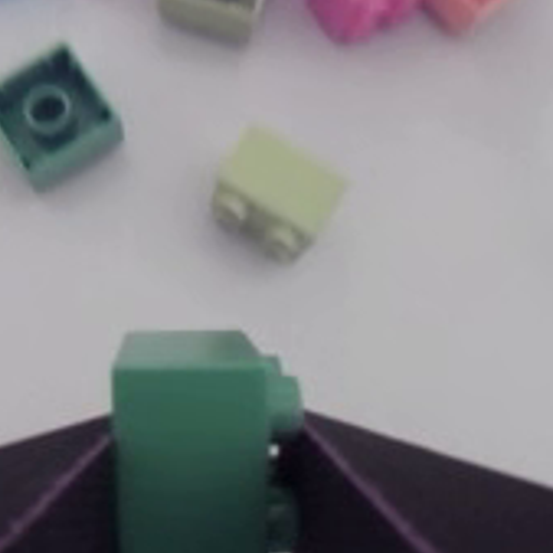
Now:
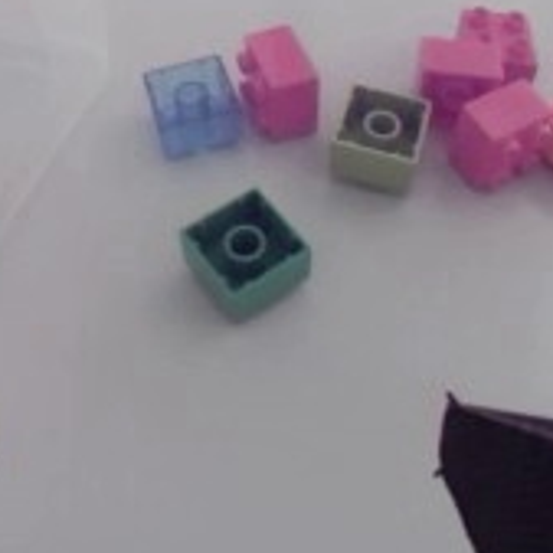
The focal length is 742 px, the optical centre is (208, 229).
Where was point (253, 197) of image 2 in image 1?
[62, 56]
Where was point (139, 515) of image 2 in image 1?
out of view
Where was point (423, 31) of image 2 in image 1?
out of view
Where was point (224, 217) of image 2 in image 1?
[27, 78]
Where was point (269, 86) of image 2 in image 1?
out of view
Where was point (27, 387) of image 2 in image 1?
out of view
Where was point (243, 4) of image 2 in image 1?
out of view
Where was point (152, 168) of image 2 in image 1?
out of view
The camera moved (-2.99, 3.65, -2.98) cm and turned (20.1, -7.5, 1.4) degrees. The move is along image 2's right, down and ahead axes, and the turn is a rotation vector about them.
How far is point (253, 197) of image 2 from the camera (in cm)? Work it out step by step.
In image 1: (62, 56)
Lens distortion: too large to triangulate
Depth: about 25.1 cm
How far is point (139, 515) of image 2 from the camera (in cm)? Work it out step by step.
In image 1: out of view, so can't triangulate
Depth: about 21.6 cm
